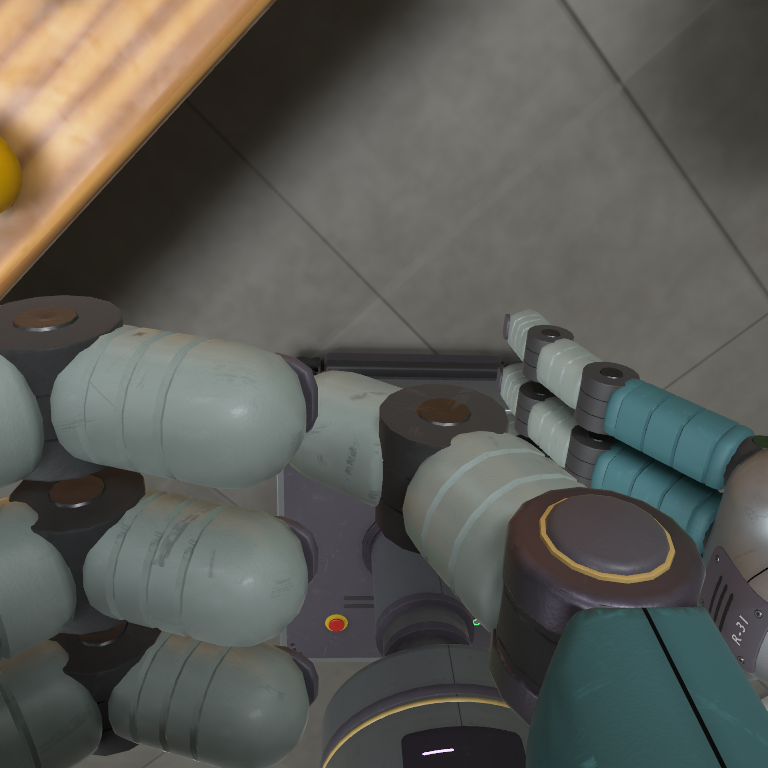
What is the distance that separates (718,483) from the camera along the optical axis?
12.73 inches

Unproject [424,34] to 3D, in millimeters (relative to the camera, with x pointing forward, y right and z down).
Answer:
(1283, 71, -612)

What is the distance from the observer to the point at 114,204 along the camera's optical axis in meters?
1.39

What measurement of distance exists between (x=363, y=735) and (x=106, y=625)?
2.899 ft

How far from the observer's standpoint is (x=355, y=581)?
4.886ft

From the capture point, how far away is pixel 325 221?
1.43 m

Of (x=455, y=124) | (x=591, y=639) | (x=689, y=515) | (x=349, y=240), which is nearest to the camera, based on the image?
(x=591, y=639)

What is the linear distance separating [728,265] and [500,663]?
5.142 feet

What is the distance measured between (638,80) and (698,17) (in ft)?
0.45

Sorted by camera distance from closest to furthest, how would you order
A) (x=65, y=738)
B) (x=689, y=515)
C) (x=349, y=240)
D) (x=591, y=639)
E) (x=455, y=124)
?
(x=591, y=639)
(x=65, y=738)
(x=689, y=515)
(x=455, y=124)
(x=349, y=240)

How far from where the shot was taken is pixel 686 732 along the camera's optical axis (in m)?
0.10

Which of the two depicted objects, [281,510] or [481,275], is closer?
[281,510]

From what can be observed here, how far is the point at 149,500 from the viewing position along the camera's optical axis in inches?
5.79

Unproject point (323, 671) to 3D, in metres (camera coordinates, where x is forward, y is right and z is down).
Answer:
(1.999, -0.165, 0.784)

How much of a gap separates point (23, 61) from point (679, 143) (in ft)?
3.92

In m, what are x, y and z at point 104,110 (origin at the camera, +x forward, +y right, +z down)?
(0.597, -0.228, -0.223)

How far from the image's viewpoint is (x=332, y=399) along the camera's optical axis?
18.3 cm

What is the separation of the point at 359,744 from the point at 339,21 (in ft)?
3.72

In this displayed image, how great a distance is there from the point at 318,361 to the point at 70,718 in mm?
1381

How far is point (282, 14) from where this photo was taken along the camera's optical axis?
1256 millimetres

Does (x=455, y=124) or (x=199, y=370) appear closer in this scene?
(x=199, y=370)

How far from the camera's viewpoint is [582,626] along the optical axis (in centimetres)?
11.5
